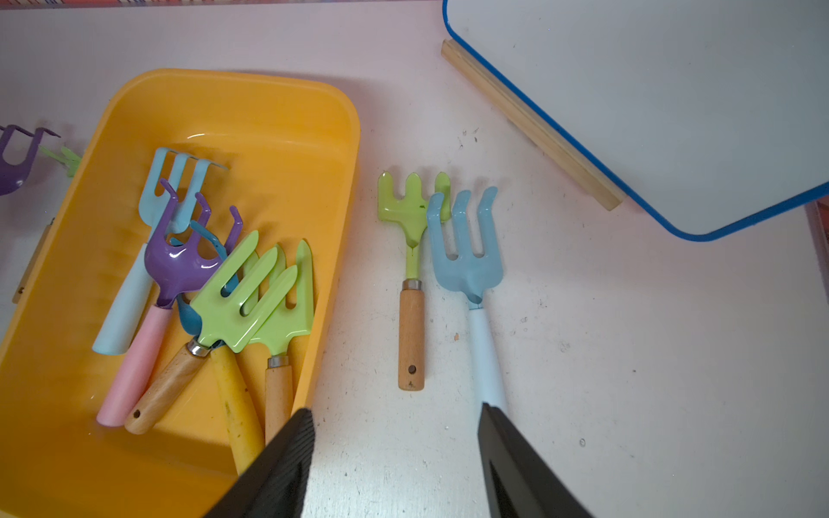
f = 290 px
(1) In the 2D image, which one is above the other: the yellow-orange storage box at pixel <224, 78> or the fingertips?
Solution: The yellow-orange storage box at pixel <224, 78>
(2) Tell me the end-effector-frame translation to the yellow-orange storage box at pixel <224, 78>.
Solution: 6.6 inches to the left, 4.2 inches up, 9.9 inches forward
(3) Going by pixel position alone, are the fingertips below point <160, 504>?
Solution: No
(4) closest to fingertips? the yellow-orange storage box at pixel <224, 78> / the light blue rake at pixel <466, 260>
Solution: The light blue rake
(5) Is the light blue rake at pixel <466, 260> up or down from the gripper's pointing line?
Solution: Down
